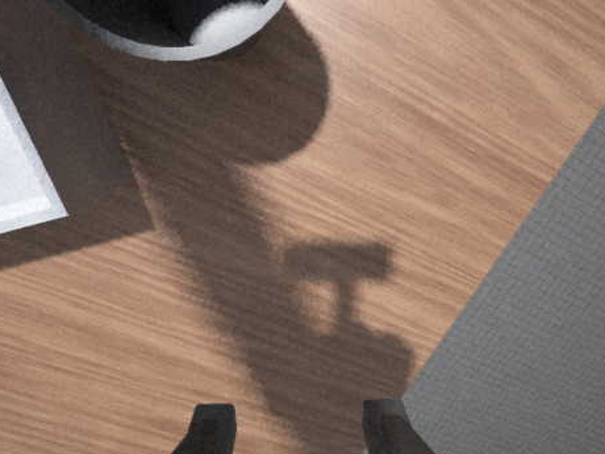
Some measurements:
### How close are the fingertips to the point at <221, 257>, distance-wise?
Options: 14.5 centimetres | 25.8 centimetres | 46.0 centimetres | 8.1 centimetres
14.5 centimetres

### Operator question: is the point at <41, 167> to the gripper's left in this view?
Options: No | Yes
Yes

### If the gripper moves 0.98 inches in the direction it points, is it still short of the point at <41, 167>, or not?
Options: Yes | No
Yes

